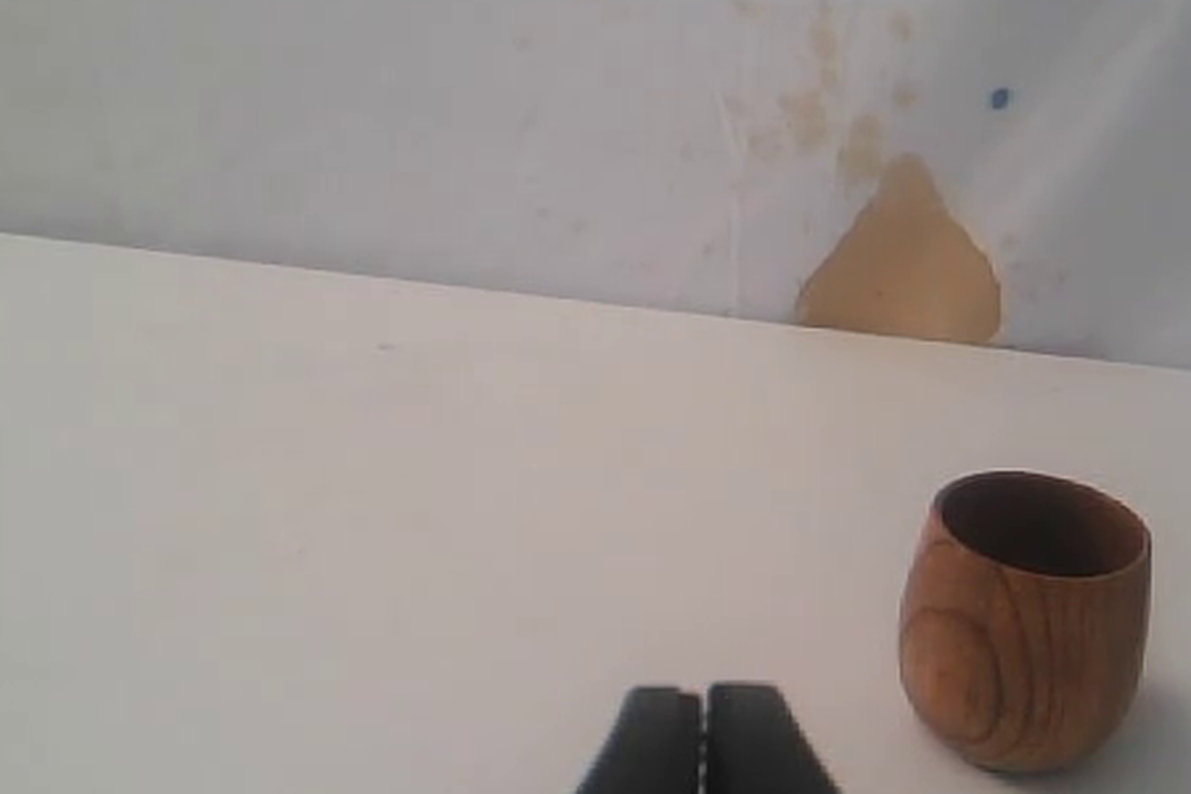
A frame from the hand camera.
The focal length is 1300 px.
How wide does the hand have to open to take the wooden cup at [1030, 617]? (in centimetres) About 6.0 centimetres, judging by the image.
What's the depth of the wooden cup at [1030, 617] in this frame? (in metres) Estimated at 0.306 metres.
